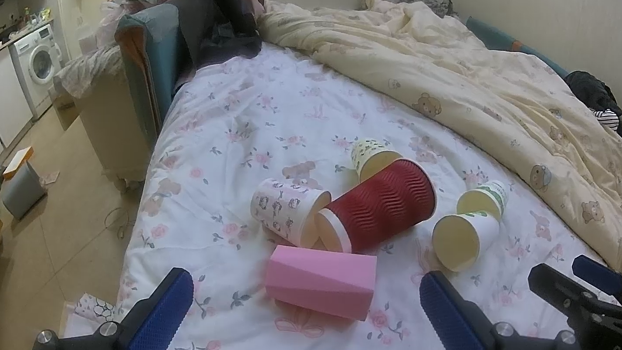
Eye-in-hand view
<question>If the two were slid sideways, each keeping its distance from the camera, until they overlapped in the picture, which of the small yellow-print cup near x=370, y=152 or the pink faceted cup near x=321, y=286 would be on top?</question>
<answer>the pink faceted cup</answer>
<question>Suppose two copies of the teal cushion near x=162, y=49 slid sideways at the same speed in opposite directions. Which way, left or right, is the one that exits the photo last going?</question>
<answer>right</answer>
